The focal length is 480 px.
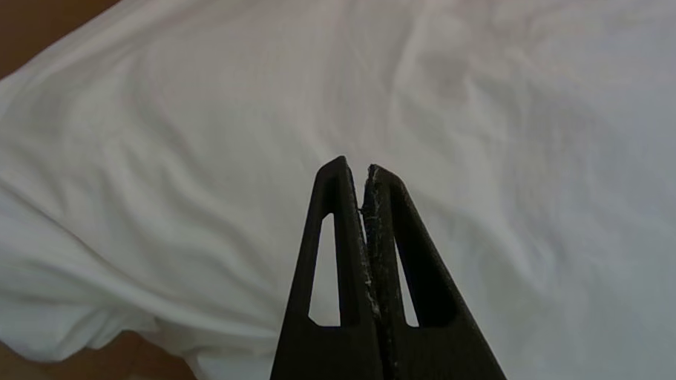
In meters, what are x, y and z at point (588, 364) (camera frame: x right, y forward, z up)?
(0.197, 0.379, -0.138)

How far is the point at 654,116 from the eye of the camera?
373 mm

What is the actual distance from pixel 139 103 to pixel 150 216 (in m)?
0.10

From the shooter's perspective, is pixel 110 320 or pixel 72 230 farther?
pixel 110 320

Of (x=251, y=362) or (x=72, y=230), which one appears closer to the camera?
(x=72, y=230)

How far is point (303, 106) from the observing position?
395 millimetres

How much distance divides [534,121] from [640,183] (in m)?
0.09

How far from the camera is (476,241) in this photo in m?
0.35

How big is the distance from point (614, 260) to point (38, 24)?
171.5 cm

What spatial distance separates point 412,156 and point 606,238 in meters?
0.15

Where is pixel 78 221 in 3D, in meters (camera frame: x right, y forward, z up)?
(-0.194, 0.353, -0.024)

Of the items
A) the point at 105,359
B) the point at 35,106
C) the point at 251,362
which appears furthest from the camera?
the point at 105,359

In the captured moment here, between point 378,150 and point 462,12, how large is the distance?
219 mm

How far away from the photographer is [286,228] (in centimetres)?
35.2

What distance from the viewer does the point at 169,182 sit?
0.36 meters

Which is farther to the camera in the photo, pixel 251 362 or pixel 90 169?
pixel 251 362

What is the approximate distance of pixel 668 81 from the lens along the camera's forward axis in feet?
1.27

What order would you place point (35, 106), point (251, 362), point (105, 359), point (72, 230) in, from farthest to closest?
point (105, 359) → point (251, 362) → point (35, 106) → point (72, 230)

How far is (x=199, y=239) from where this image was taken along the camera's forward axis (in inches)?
14.06

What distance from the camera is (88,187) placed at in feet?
1.17

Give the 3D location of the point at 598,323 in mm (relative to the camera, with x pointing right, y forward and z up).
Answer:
(195, 362, -101)

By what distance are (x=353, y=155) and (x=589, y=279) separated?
196 mm

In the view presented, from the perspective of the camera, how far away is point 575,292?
0.36 metres
